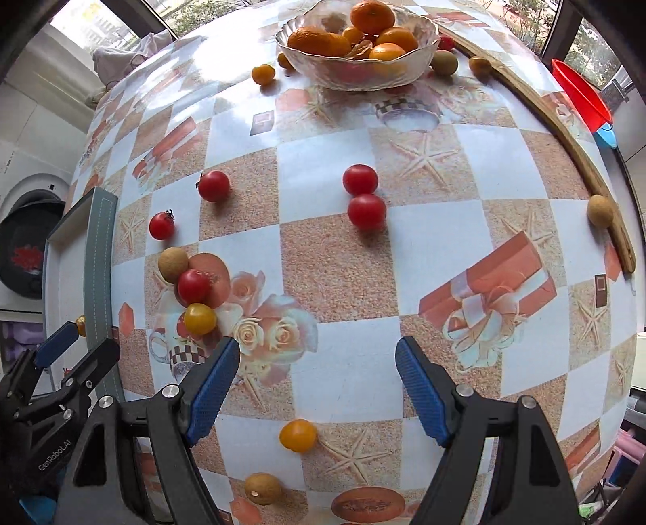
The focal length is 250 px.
Query: Point x=116, y=307 — depth in mm?
Result: 186
Query: 140mm: is point x=421, y=386 farther than that from the camera?
Result: No.
Query: Determine whether point x=196, y=399 or point x=340, y=313 is closer to the camera.
Result: point x=196, y=399
Query: Can you measure point x=345, y=89 to point x=432, y=210 in mm?
Result: 110
Query: Point x=432, y=210 — depth in mm?
Result: 135
Query: Depth to point x=305, y=399, please. I need it in mm.
Result: 138
